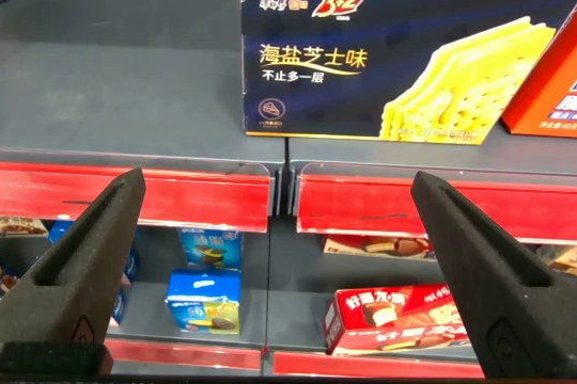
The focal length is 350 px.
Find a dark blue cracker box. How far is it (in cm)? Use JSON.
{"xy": [204, 291], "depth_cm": 48.2}
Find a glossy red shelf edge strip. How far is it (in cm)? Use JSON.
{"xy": [301, 364], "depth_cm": 54.8}
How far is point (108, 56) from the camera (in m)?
0.31
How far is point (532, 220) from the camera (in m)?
0.23
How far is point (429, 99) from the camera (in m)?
0.21
